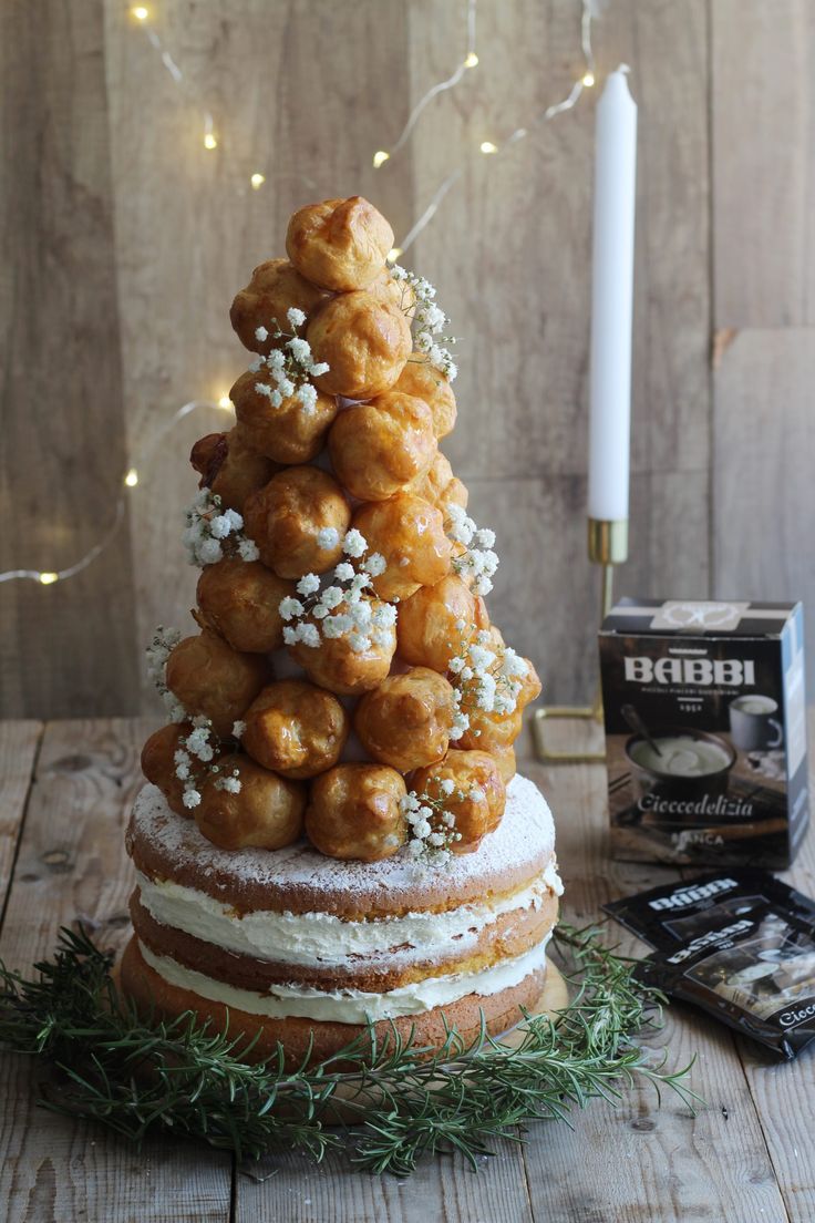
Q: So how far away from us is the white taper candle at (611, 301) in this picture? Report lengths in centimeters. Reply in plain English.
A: Along the camera's viewing axis, the white taper candle at (611, 301) is 132.1 centimeters out.
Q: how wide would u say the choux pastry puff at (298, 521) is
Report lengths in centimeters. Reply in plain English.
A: A gripper closing on the choux pastry puff at (298, 521) needs an opening of about 4.8 centimeters.
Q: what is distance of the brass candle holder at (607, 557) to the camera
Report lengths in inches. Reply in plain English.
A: The camera is separated from the brass candle holder at (607, 557) by 53.3 inches.
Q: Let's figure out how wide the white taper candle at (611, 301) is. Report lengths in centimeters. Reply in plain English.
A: In reality, the white taper candle at (611, 301) is 2.3 centimeters wide.
